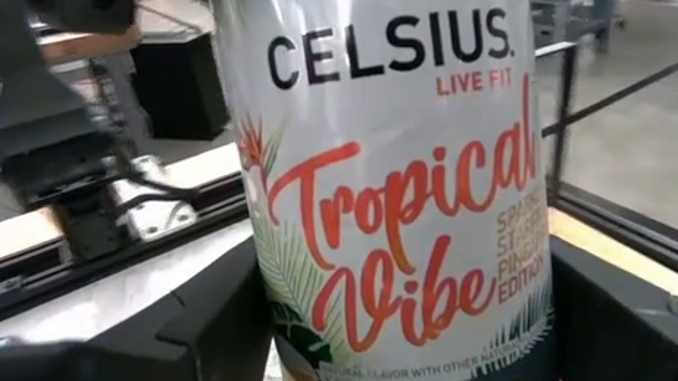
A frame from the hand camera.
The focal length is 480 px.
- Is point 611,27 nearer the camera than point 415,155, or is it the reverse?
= point 415,155
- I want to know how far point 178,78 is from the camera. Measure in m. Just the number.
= 2.356
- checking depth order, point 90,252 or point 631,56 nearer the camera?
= point 90,252
